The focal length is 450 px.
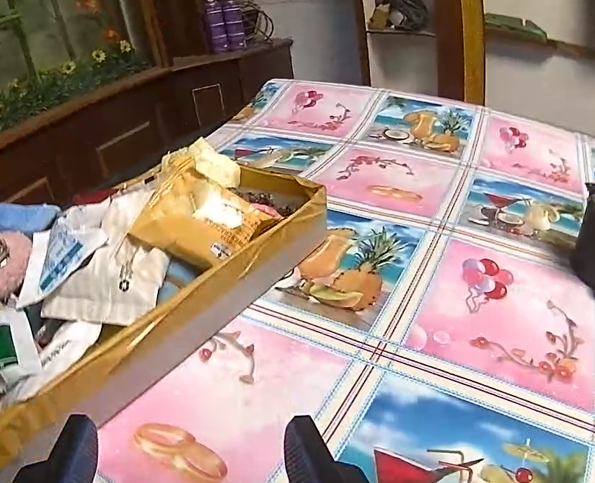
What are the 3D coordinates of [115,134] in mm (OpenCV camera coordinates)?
(-527, -336, 1229)

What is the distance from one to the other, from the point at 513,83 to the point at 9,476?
1700mm

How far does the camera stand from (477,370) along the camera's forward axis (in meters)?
0.225

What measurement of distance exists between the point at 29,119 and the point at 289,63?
1109 millimetres

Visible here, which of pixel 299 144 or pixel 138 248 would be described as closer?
pixel 138 248

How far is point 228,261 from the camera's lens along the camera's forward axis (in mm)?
240

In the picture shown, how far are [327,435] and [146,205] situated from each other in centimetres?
16.7

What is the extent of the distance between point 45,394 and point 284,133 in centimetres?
46.0

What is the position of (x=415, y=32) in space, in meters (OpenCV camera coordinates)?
(0.432, -0.713, 1.368)

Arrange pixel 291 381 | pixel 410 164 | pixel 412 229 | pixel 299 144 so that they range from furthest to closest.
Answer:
pixel 299 144
pixel 410 164
pixel 412 229
pixel 291 381

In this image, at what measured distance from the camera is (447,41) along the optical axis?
1369mm

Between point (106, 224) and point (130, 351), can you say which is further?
point (106, 224)

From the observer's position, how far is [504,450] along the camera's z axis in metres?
0.182

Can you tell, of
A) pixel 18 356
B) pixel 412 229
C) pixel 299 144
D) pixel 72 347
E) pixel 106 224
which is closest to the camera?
pixel 18 356

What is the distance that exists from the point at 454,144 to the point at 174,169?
1.177 feet

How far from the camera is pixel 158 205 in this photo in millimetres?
256

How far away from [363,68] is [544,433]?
4.812 ft

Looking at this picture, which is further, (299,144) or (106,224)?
(299,144)

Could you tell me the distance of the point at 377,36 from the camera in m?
1.455

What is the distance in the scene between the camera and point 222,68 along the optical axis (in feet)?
4.805

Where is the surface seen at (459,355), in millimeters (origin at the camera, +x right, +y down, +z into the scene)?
(94, 60, 236)

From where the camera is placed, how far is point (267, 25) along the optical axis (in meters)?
1.697

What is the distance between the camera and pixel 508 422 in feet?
0.642
